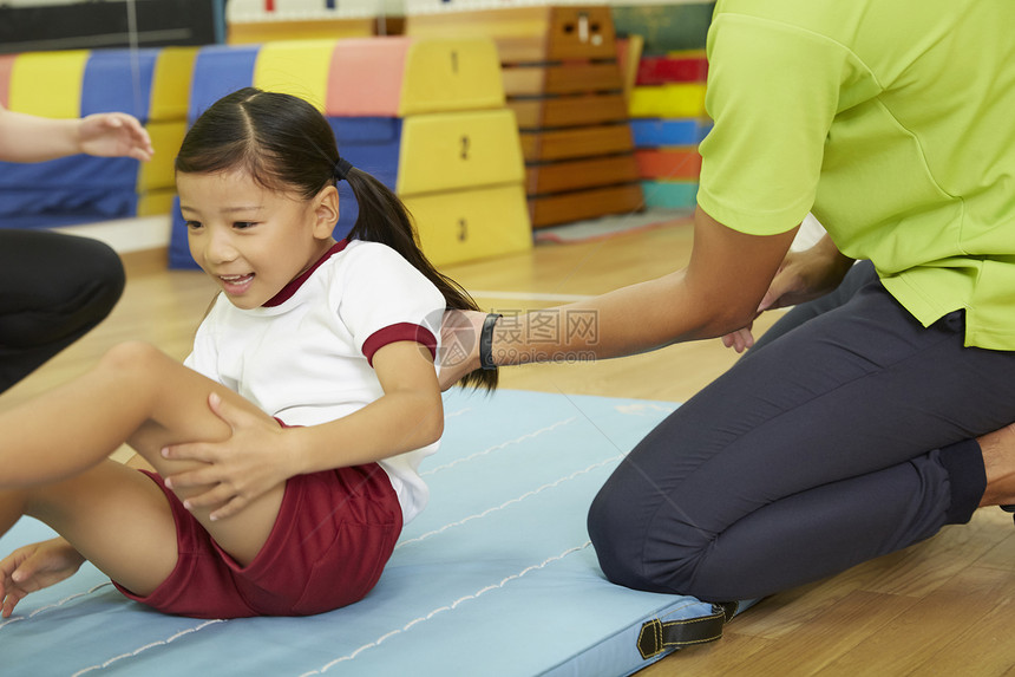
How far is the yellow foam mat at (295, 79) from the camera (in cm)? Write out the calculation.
Endpoints: (253, 75), (328, 75)
True span: about 17.0 cm
Apparent span = 328 - 253 = 75 px
Focal length: about 2250 px
Distance = focal length * true span / apparent span = 2250 * 17.0 / 75 = 510.0 cm
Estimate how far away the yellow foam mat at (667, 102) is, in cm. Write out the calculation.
Endpoints: (629, 101), (705, 99)
True span: about 23.4 cm
Apparent span = sqrt((705 - 629)^2 + (101 - 99)^2) = 76 px
Distance = focal length * true span / apparent span = 2250 * 23.4 / 76 = 692.8 cm
